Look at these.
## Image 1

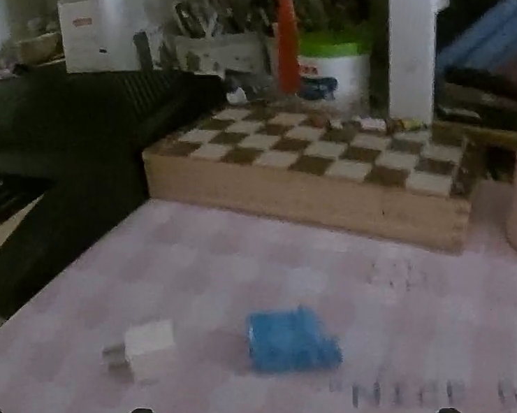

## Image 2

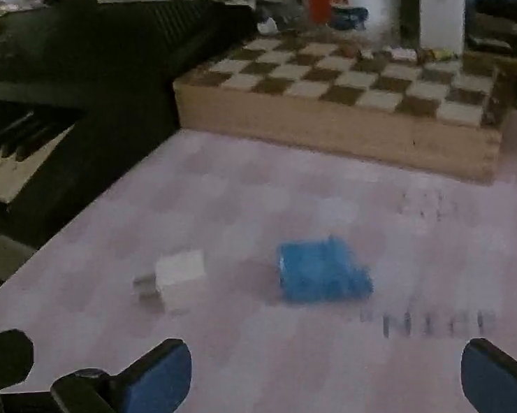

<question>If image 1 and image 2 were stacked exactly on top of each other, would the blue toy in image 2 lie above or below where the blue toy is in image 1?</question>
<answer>above</answer>
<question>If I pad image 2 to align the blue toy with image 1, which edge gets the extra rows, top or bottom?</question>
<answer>top</answer>
